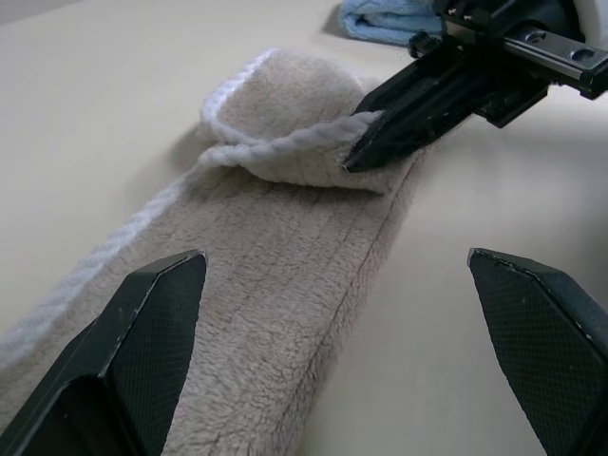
* **closest between point (208, 413) and point (177, 288):** point (177, 288)
* **point (415, 235) camera range:** 7.1in
* **point (344, 393) or point (137, 311) farther away:** point (344, 393)
* **distance from point (472, 237) to point (344, 393):** 4.0in
